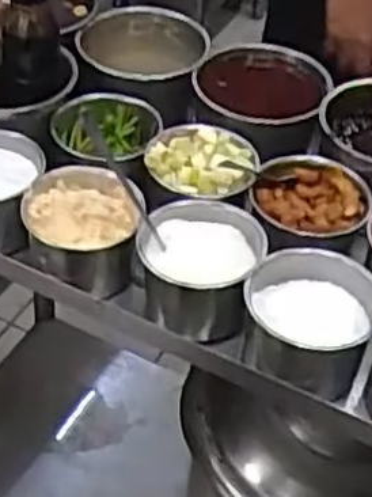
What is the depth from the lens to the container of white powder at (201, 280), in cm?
86.6
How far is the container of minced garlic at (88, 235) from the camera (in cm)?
90.8
